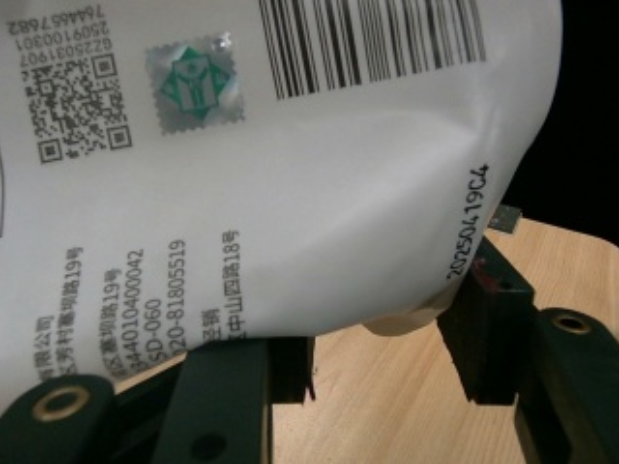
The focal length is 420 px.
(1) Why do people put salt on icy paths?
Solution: To melt the ice.
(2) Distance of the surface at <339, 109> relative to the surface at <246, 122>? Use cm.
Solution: 1.4 cm
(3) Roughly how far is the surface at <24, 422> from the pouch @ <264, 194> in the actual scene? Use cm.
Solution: 3.8 cm
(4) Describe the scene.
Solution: A white package with printed Chinese text, a QR code, a barcode and a shiny green and silver sticker fills much of the view. Dark gripper jaws are at the bottom and right, with a light wood-grain surface below. The background at the upper right is black.
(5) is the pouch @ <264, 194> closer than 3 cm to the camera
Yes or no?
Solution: no
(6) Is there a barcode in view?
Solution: Yes, a barcode is printed near the top of the white package.
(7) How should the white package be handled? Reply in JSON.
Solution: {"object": "white package", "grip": "gentle but secure", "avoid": "squeezing hard or puncturing it", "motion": "slow and steady"}
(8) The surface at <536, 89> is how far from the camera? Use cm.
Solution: 6.0 cm
